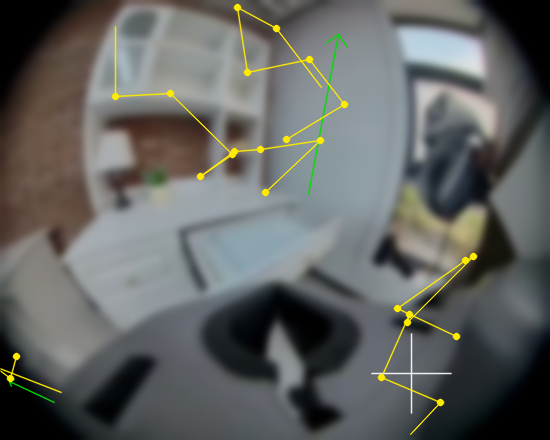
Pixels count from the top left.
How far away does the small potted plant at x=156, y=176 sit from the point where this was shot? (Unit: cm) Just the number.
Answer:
50.0
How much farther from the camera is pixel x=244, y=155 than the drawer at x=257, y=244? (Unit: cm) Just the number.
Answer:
55.1
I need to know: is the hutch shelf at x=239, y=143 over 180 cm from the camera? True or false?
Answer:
false
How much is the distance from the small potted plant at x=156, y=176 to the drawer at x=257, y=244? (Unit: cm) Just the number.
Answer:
62.0
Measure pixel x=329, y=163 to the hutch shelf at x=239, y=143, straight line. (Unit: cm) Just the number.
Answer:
62.8
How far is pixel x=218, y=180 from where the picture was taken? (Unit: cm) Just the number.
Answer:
77.2
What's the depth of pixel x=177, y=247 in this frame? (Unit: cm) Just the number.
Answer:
34.2
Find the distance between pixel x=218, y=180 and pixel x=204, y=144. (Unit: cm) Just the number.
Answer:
35.4
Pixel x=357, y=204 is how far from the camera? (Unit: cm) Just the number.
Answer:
76.7
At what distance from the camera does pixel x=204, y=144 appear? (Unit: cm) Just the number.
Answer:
81.9
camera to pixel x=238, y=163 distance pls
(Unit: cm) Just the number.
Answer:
105.6
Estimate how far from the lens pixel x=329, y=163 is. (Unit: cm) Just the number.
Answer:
83.9
